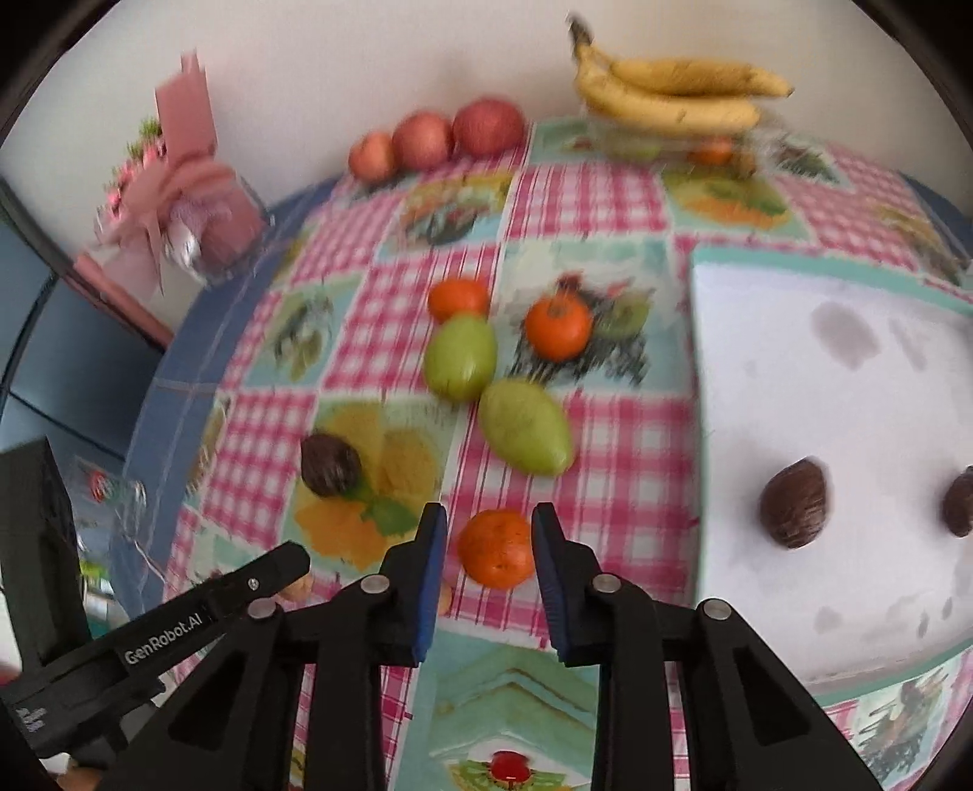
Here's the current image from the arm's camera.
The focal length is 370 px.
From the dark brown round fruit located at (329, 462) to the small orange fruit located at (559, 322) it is 14.5 centimeters.
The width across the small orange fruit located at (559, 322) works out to 3.7 centimeters.
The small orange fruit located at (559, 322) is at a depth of 18.4 centimeters.
